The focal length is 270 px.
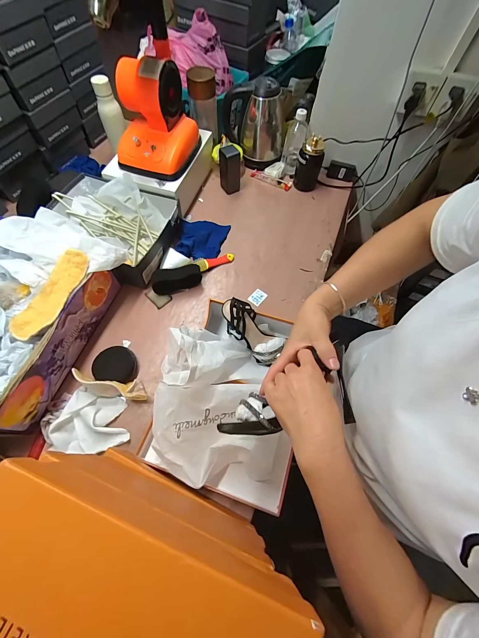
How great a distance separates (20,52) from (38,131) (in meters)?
0.17

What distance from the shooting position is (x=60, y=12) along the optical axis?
2.257 ft

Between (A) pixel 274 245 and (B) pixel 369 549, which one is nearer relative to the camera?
(B) pixel 369 549

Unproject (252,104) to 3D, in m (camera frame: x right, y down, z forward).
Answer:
(0.044, -0.699, 0.881)

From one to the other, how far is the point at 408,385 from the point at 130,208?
0.79 metres

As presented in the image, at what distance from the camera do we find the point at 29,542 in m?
0.23

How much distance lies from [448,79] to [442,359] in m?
0.80

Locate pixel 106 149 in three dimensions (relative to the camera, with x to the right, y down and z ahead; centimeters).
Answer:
(-48.2, -61.6, 98.0)

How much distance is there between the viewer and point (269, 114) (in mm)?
888

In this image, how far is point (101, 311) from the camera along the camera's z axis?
0.67 m

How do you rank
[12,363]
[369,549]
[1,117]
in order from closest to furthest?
[369,549]
[12,363]
[1,117]

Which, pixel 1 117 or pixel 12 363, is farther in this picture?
pixel 1 117

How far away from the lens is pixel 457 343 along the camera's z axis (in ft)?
0.77

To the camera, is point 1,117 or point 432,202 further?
point 1,117

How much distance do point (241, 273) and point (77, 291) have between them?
40.3 cm

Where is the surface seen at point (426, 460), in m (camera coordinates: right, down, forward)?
(0.160, 0.121, 0.231)

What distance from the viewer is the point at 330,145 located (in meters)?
0.84

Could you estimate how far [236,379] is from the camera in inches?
21.20

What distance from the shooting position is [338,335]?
0.66 m

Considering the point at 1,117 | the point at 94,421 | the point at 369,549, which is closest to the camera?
the point at 369,549

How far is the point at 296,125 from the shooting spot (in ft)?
2.70

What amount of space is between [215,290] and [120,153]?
1.502 feet

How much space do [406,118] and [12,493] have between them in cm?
105.5
